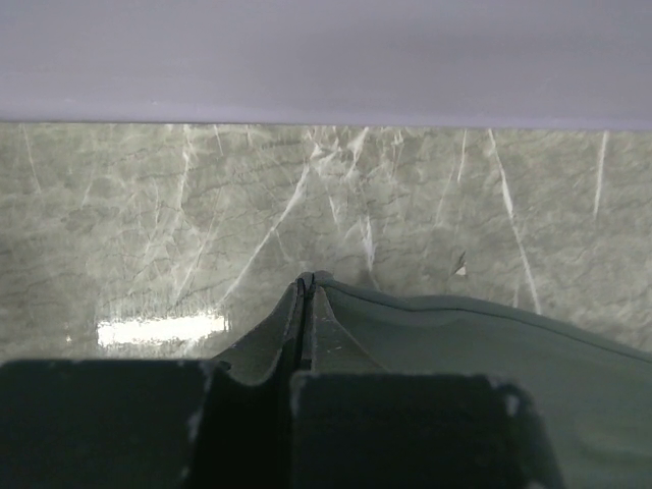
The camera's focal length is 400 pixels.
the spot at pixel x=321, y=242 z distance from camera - 232 millimetres
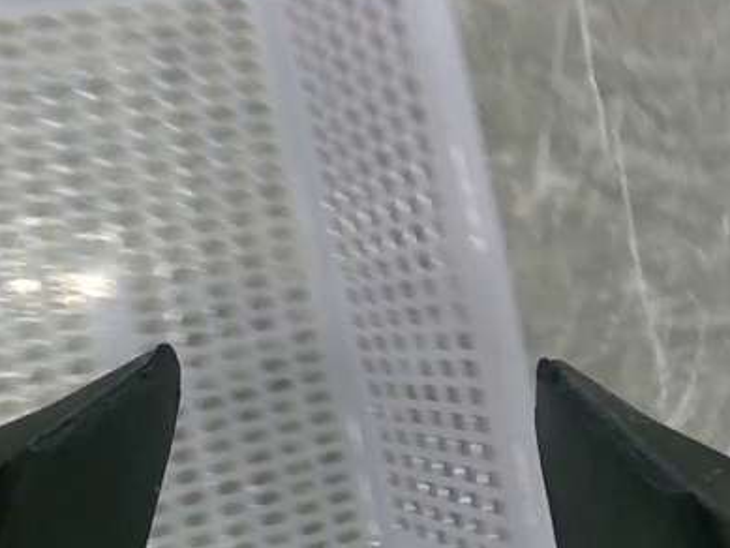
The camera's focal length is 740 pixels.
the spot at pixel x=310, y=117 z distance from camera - 334 millimetres
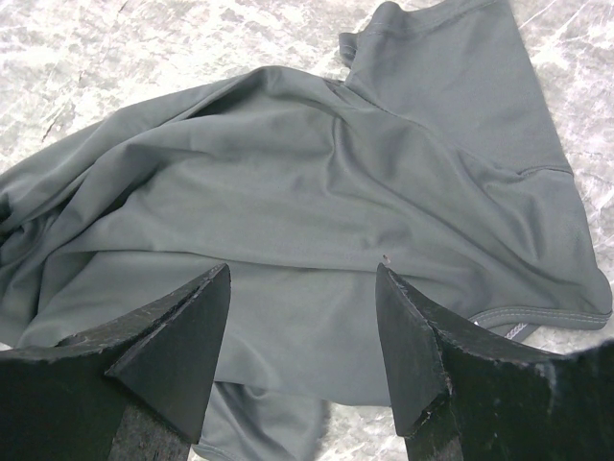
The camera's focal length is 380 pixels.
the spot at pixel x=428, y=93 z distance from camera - 288 millimetres
